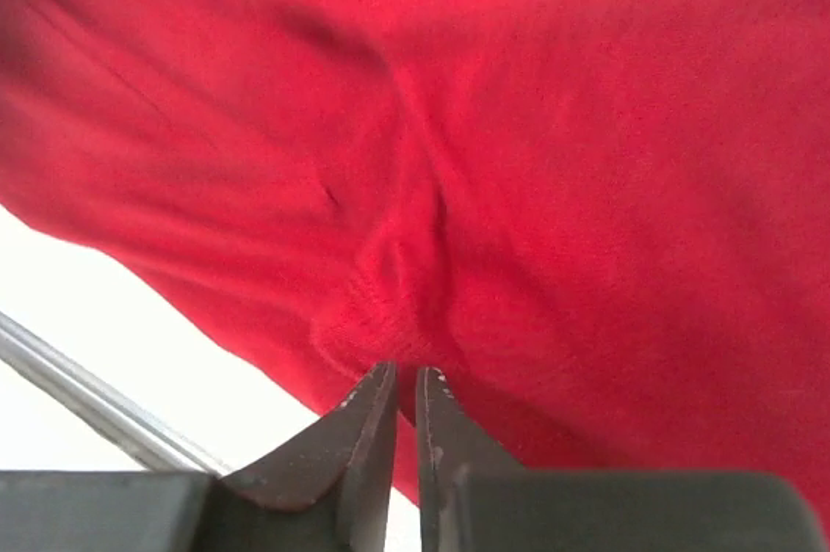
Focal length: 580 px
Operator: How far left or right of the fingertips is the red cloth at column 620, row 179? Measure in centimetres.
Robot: 5.4 centimetres right
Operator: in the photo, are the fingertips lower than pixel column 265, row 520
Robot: no
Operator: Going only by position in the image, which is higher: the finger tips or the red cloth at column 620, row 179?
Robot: the red cloth at column 620, row 179
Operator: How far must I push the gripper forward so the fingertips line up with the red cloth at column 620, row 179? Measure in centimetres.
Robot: around 3.7 centimetres
